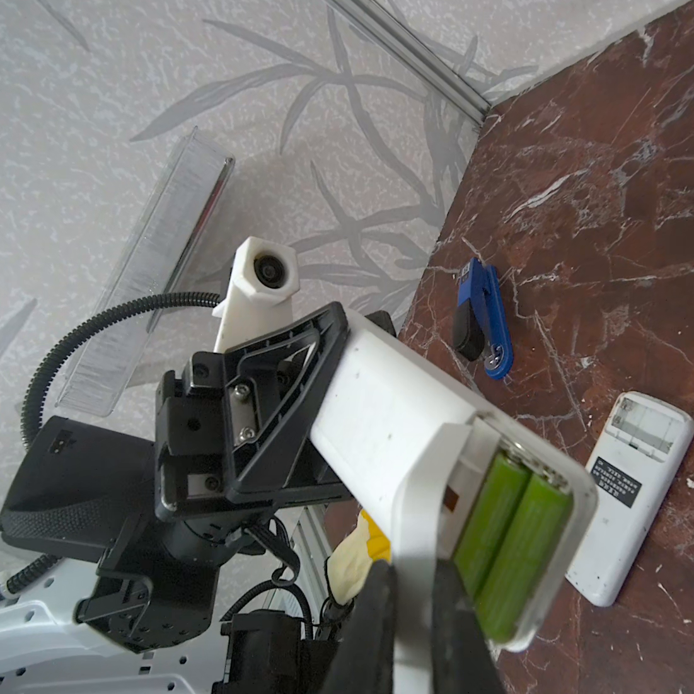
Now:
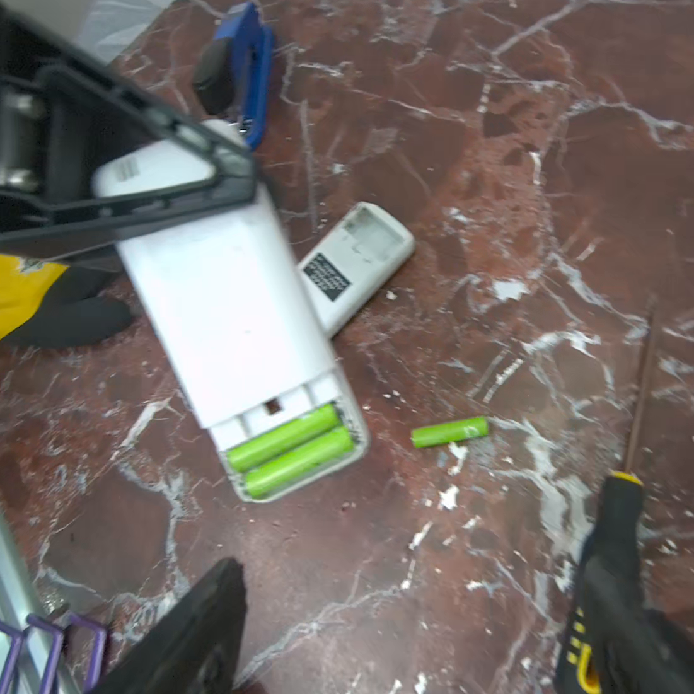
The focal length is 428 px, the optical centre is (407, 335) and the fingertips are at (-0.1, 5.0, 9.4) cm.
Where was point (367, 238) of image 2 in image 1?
[641, 428]
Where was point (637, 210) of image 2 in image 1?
out of view
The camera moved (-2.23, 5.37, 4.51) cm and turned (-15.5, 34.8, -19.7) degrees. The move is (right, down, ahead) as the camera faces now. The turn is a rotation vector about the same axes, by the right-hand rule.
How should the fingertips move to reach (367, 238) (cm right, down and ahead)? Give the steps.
Same point in image 1: (641, 428)
Lens distortion: small, but non-square pixels can throw off triangulation
Depth ≈ 29.5 cm
Right of the camera ≈ -2.8 cm
Down from the camera ≈ -6.3 cm
From the fingertips = (right, down, depth) − fingertips = (-2.8, -6.3, 29.5) − (-0.1, 5.0, 9.4) = (-2.7, -11.3, 20.1) cm
Would closing now pinch that exact spot? no
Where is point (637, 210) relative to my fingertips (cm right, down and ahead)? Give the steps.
Same point in image 1: out of view, so can't triangulate
Depth ≈ 26.8 cm
Right of the camera ≈ 14.5 cm
Down from the camera ≈ -7.4 cm
From the fingertips = (right, down, depth) − fingertips = (14.5, -7.4, 26.8) − (-0.1, 5.0, 9.4) = (14.6, -12.4, 17.4) cm
Would closing now pinch that exact spot? no
